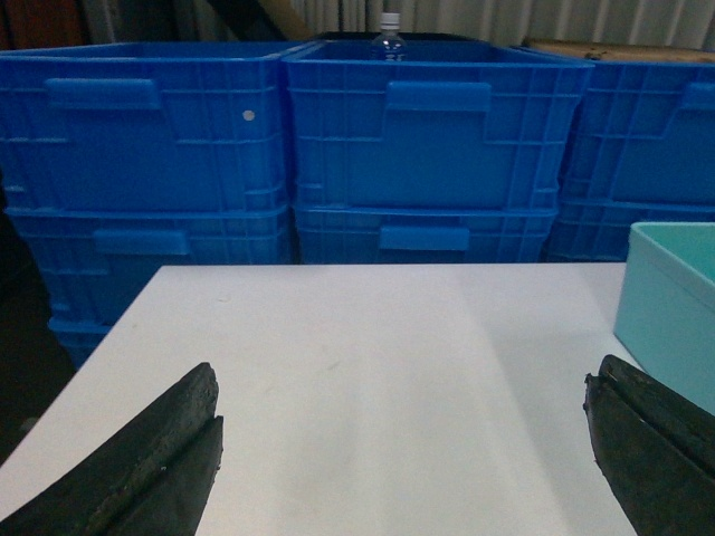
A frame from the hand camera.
depth at the blue box at (670, 302): 325 millimetres.
depth at point (264, 361): 382 millimetres.
depth at point (60, 446): 304 millimetres.
